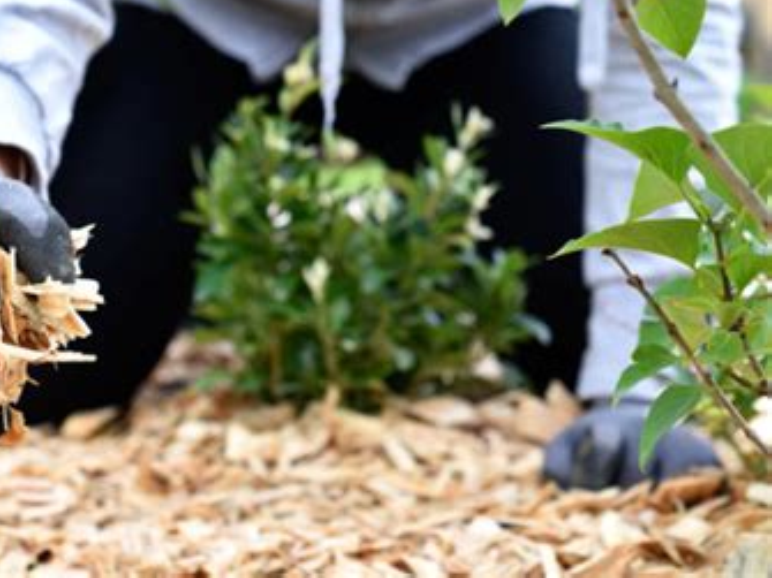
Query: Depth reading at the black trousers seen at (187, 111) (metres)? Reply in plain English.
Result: About 1.88 m from the camera.
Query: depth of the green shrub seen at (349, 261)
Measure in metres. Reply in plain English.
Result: About 1.75 m from the camera.
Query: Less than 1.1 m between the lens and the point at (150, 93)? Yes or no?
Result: no
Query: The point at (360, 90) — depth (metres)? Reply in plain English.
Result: The depth is 1.93 m.
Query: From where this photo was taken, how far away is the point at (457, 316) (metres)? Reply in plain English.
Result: I'd estimate 1.80 m.
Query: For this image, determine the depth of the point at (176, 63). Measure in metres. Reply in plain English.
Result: Approximately 1.87 m.
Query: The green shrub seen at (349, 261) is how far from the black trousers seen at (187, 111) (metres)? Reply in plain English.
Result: Just about 0.22 m.
